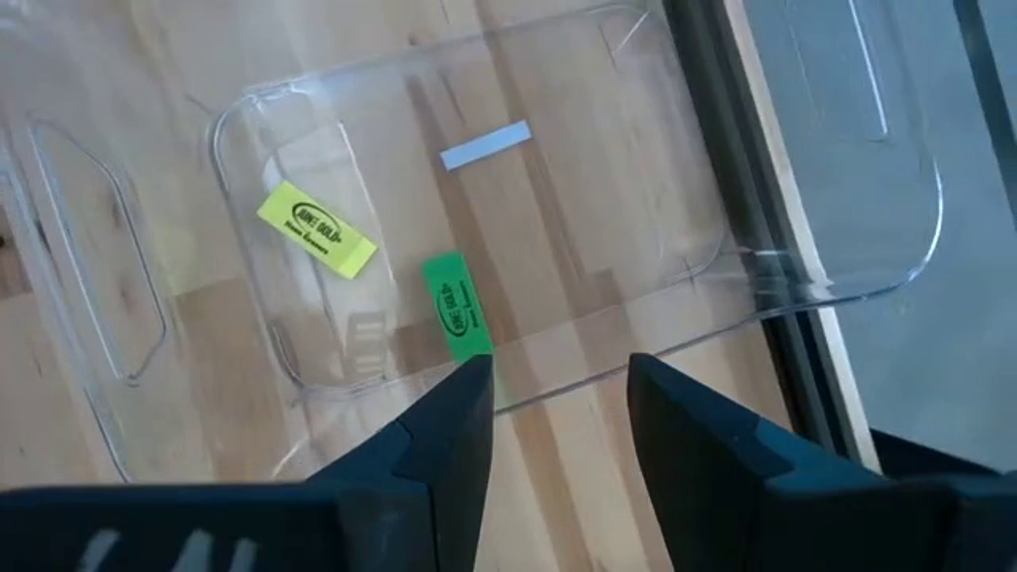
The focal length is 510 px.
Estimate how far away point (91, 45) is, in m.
0.220
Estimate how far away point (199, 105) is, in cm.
22.7
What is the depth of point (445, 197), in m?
0.245
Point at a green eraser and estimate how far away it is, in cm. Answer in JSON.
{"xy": [456, 305], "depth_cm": 24.0}
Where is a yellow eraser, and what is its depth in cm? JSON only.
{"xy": [318, 231], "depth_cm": 23.0}
